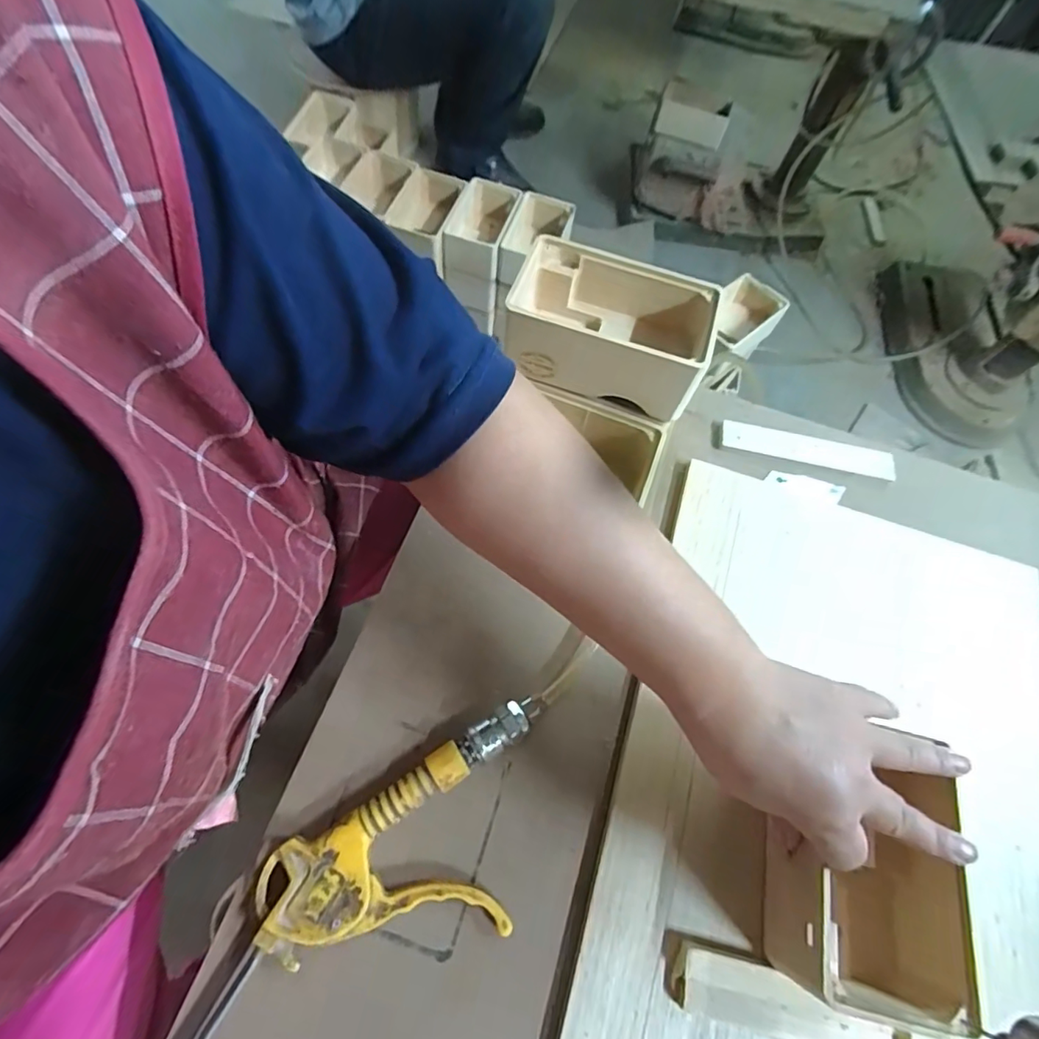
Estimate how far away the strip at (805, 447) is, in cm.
40.9
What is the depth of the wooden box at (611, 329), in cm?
34.1
